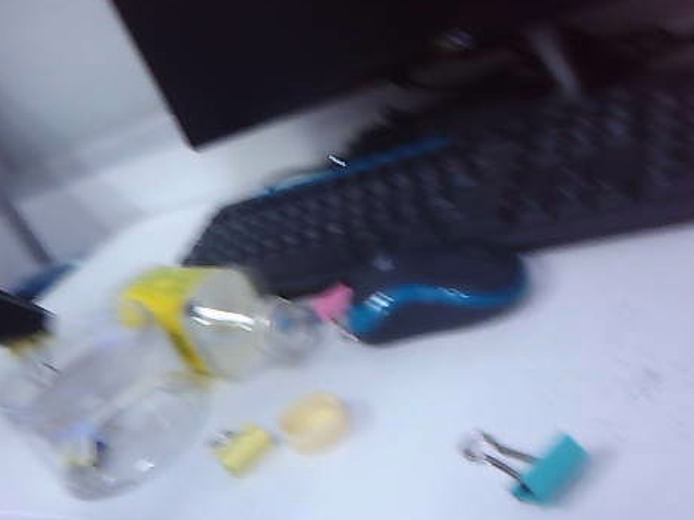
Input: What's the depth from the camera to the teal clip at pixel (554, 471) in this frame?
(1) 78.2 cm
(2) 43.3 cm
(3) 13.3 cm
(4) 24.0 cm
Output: 4
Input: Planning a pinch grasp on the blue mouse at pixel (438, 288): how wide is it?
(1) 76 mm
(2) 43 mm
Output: 2
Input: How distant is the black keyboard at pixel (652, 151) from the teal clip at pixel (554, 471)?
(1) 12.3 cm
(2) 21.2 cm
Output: 2
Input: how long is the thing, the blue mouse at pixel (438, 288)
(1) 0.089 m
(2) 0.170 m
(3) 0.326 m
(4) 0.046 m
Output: 1
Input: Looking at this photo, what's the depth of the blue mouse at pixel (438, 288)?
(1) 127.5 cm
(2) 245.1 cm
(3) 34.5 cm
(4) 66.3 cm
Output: 3
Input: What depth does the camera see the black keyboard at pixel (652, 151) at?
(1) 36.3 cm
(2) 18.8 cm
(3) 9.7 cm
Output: 1
